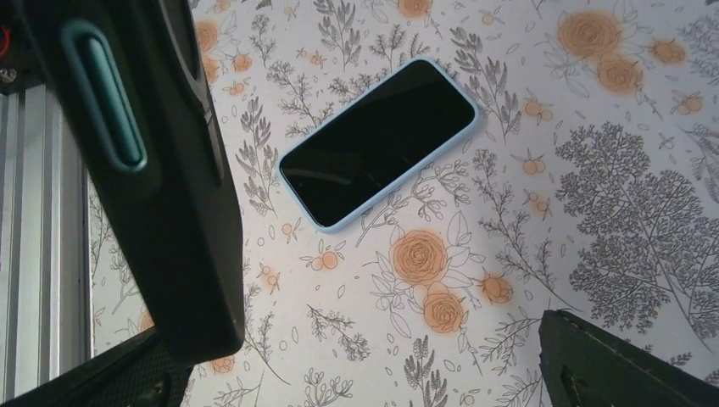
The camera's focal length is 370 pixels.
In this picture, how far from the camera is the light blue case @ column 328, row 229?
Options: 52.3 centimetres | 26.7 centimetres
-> 26.7 centimetres
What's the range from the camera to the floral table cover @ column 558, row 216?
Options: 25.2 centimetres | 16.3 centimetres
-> 25.2 centimetres
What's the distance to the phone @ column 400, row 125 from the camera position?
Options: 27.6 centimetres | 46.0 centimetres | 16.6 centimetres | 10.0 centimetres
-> 27.6 centimetres
